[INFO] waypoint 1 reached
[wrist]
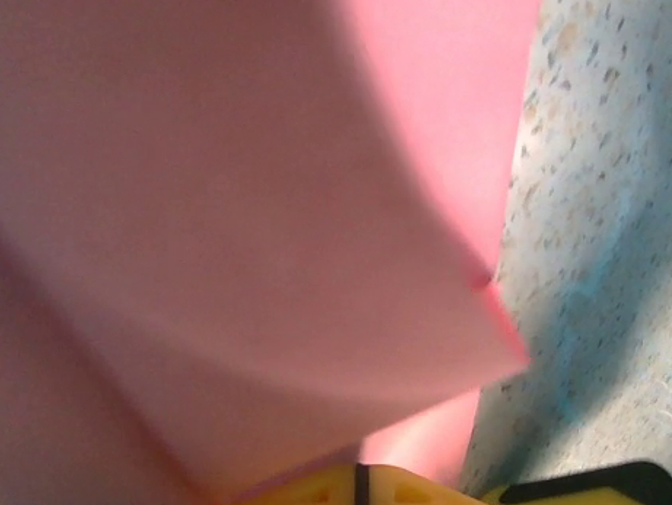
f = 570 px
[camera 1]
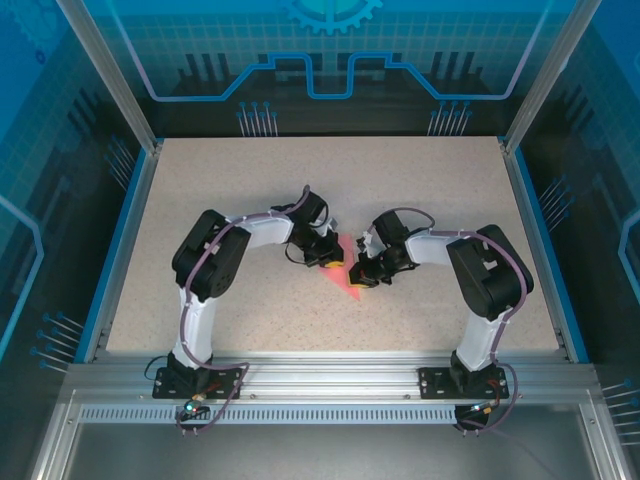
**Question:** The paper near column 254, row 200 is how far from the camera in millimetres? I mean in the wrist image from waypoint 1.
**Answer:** I'd say 58 mm.

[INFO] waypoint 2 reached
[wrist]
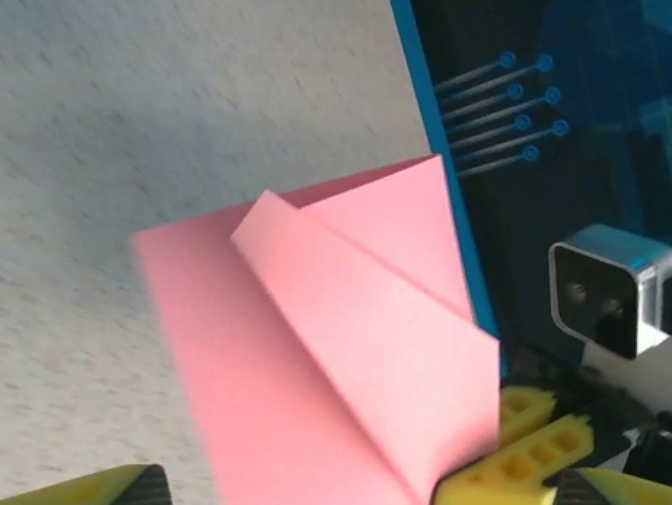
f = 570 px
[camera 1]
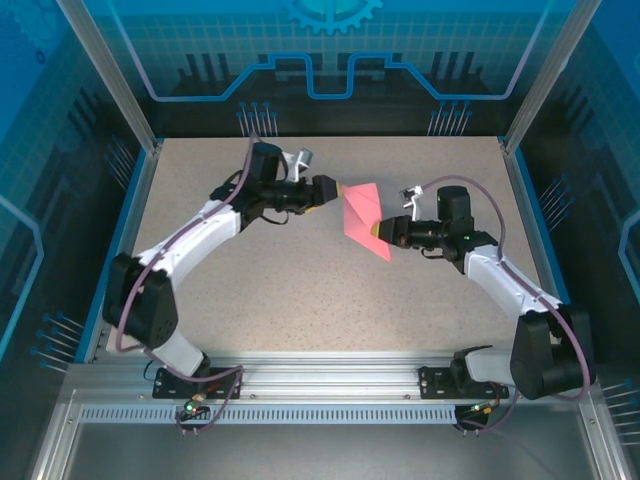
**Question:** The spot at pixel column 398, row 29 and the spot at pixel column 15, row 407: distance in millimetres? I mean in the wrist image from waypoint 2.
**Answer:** Around 574 mm, point to point.

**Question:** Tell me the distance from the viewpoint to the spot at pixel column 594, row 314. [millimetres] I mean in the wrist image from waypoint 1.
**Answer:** About 139 mm.

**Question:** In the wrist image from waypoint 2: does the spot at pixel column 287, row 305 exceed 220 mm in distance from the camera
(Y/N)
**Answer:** N

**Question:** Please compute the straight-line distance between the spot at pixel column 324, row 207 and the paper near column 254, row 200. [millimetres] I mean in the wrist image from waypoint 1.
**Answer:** It's about 9 mm.

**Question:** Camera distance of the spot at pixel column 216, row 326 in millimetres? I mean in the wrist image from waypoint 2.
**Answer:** Around 153 mm.

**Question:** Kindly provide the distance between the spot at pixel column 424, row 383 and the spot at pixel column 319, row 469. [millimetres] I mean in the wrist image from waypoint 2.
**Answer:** approx 41 mm

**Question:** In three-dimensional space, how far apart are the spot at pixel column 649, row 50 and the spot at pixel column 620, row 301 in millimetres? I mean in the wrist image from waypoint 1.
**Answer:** Looks like 70 mm.

